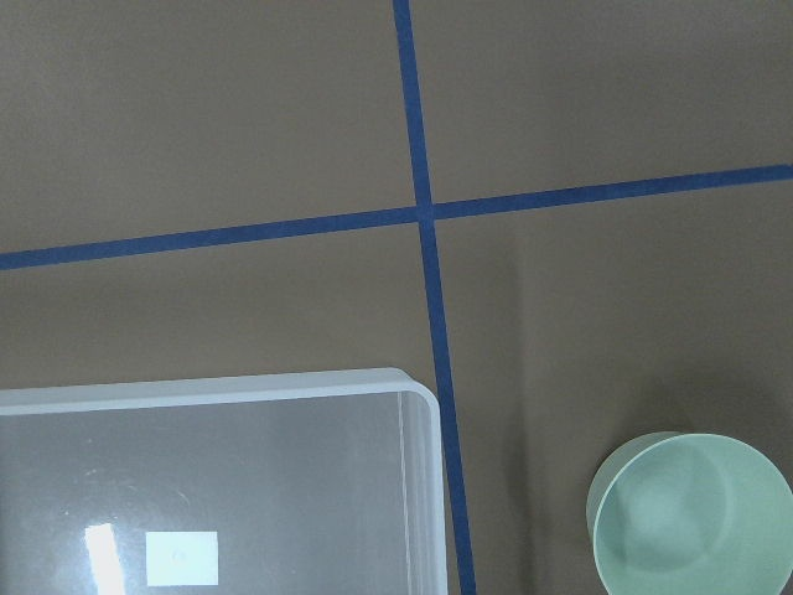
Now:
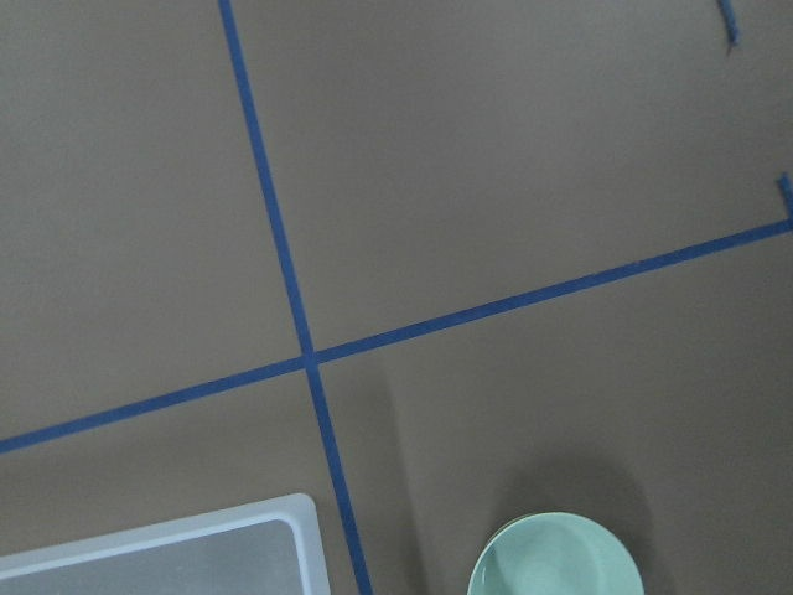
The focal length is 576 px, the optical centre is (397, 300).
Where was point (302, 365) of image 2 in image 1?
[416, 217]
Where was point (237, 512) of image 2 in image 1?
[315, 380]
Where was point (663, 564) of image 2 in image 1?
out of view
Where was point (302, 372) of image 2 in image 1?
[414, 226]
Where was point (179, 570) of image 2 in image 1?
[238, 437]
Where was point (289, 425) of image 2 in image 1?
[391, 287]
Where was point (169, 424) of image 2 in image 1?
[243, 264]
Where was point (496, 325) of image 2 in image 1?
[662, 202]
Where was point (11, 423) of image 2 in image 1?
[46, 234]
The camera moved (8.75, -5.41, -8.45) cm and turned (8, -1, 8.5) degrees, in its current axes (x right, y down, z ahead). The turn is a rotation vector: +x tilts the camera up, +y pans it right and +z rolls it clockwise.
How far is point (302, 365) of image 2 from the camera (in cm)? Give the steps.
Match in image 1: (416, 217)
Lens distortion: small
With the camera's turn undone = (416, 217) rotated by (-8, 1, -8.5) degrees = (419, 295)
Disparity in x = 419 - 302 = 117 px
Pixels from centre = 419 - 397 = 22 px
Depth = (focal length · move right - pixels from centre · move ahead) / disparity = (576 · 8.75 - 22 · (-8.45)) / 117 = (5040 - (-185.9)) / 117 = 5225.9 / 117 = 44.7 cm
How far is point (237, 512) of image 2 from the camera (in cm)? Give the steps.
Match in image 1: (315, 380)
Lens distortion: small
With the camera's turn undone = (315, 380) rotated by (-8, 1, -8.5) degrees = (342, 475)
Disparity in x = 342 - 237 = 105 px
Pixels from centre = 342 - 397 = -55 px
Depth = (focal length · move right - pixels from centre · move ahead) / disparity = (576 · 8.75 - (-55) · (-8.45)) / 105 = (5040 - 464.75) / 105 = 4575.25 / 105 = 43.6 cm
